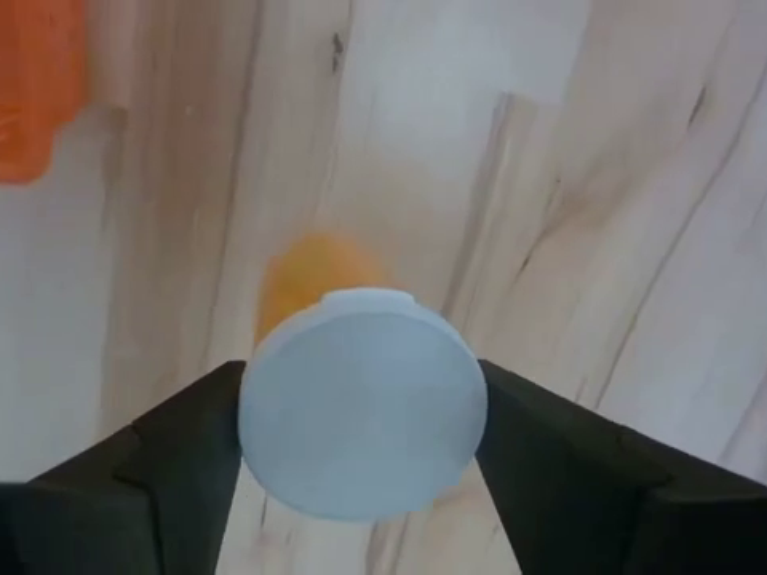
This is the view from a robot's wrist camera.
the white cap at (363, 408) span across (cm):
4
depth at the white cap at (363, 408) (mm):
89
